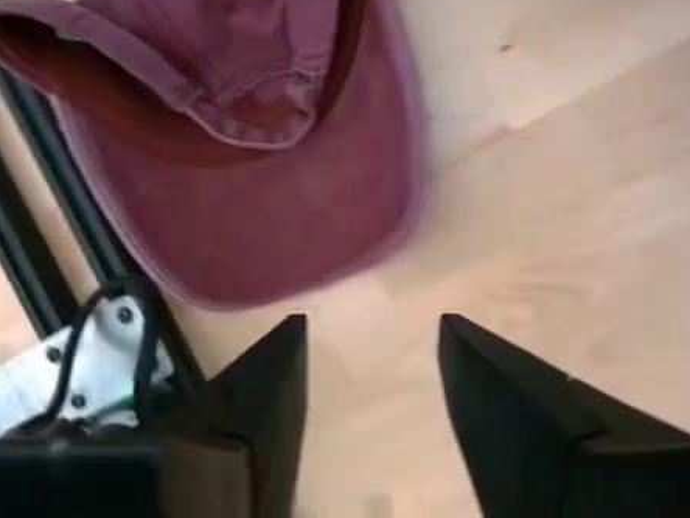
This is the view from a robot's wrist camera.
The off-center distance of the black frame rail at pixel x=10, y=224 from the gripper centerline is 19.1 centimetres left.
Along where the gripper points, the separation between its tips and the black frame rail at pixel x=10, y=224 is 17.5 centimetres.
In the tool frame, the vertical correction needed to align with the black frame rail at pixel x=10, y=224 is 3.2 centimetres down.
